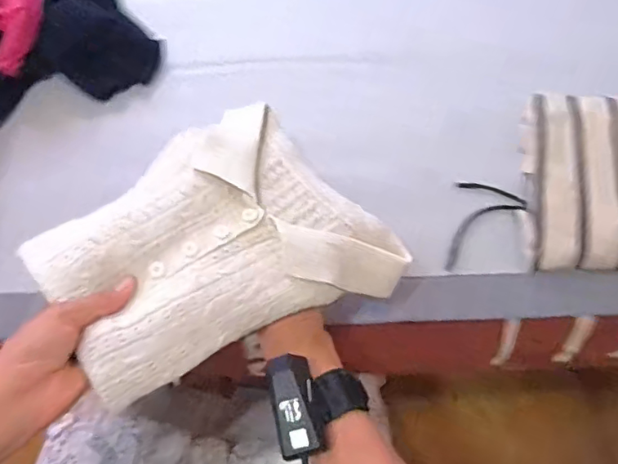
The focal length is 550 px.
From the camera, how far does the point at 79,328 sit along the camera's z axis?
395 mm

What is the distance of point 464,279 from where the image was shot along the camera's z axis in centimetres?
60.1

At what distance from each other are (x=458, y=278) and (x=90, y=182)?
0.44 m

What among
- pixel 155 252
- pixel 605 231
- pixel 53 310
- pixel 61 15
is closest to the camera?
pixel 53 310

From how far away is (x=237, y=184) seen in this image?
0.49m

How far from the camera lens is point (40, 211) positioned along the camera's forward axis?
2.036 feet

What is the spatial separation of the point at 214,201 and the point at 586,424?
0.93 m

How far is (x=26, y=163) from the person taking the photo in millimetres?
630

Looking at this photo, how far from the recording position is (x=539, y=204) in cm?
61.3

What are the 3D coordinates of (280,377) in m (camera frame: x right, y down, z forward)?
(-0.021, 0.106, 0.398)

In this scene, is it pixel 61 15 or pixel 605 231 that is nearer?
pixel 605 231

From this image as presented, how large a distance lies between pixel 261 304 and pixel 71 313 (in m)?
0.14

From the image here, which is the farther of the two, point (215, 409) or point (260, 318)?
point (215, 409)

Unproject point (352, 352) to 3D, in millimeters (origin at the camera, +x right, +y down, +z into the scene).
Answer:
(48, 134, 618)

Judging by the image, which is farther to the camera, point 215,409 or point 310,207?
point 215,409

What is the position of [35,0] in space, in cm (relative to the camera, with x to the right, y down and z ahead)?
(-33.1, -28.1, 64.4)

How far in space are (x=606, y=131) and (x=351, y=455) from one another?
1.555ft

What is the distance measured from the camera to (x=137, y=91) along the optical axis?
2.241ft

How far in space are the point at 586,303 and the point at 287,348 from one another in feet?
1.15

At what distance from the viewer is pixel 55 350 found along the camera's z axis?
380 millimetres

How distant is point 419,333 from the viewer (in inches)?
24.35

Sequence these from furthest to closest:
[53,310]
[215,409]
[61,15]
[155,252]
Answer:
[215,409]
[61,15]
[155,252]
[53,310]

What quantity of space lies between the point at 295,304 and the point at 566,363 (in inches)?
14.91
